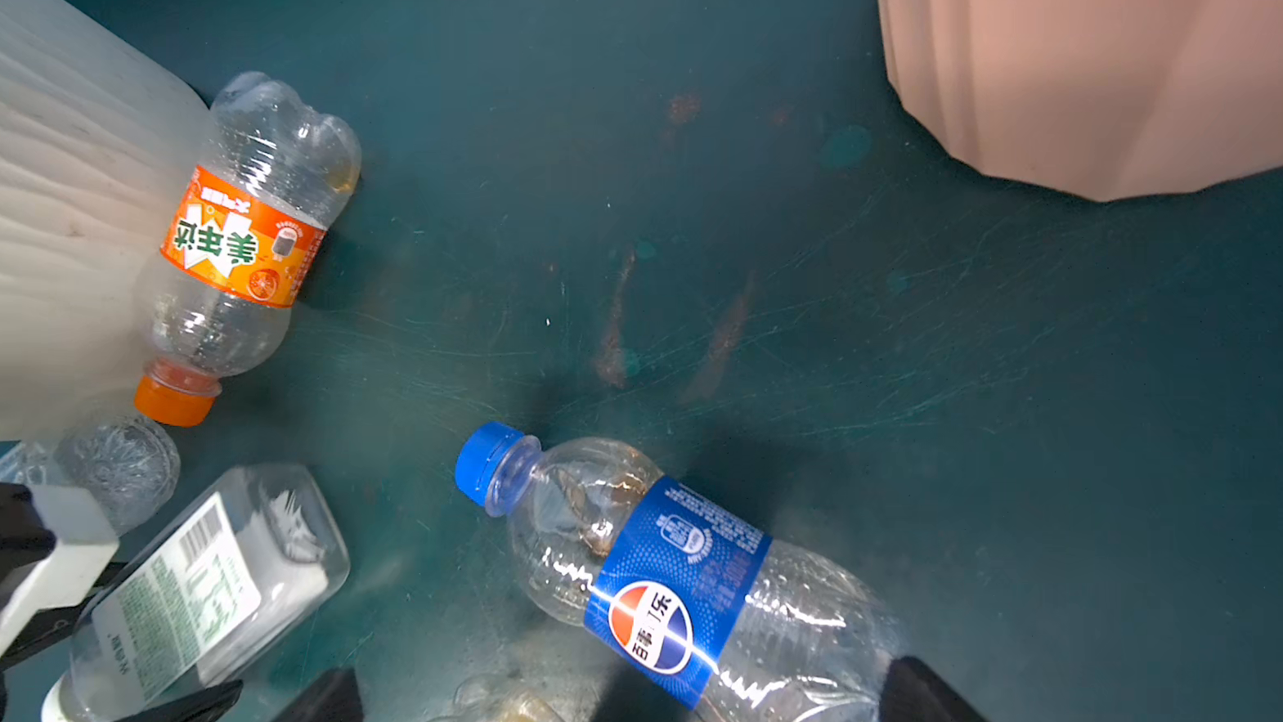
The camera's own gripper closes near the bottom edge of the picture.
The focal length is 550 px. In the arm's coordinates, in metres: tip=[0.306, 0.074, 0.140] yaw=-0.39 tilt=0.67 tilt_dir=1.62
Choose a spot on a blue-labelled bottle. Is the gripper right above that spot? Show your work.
Blue-labelled bottle: at (670, 600)
Where the gripper would land: (672, 592)
Offset right in the picture ≈ 0.000 m
Offset up in the picture ≈ -0.002 m
Picture right, in the arm's axes = (cos(yaw), sin(yaw)) = (cos(-0.39), sin(-0.39)) = (0.925, -0.380)
Picture up, in the arm's axes = (-sin(yaw), cos(yaw)) = (0.380, 0.925)
Move = offset right · picture right + offset up · picture up = 0.000 · (0.925, -0.380) + (-0.002) · (0.380, 0.925) = (-0.001, -0.002) m
Goal = tip + move = (0.306, 0.074) + (-0.001, -0.002) = (0.305, 0.072) m
Length of the move = √((-0.001)² + (-0.002)²) = 0.002 m
Lined up (within 0.02 m)? 0.002 < 0.02, so yes
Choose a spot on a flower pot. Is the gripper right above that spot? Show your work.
Flower pot: at (1130, 56)
Where the gripper would land: (672, 592)
Offset right in the picture ≈ 0.102 m
Offset up in the picture ≈ 0.111 m
Picture right, in the arm's axes = (cos(yaw), sin(yaw)) = (cos(-0.39), sin(-0.39)) = (0.925, -0.380)
Picture up, in the arm's axes = (-sin(yaw), cos(yaw)) = (0.380, 0.925)
Move = offset right · picture right + offset up · picture up = 0.102 · (0.925, -0.380) + 0.111 · (0.380, 0.925) = (0.137, 0.064) m
Goal = tip + move = (0.306, 0.074) + (0.137, 0.064) = (0.443, 0.138) m
Length of the move = √(0.137² + 0.064²) = 0.151 m
Lined up (within 0.02 m)? 0.151 ≥ 0.02, so no
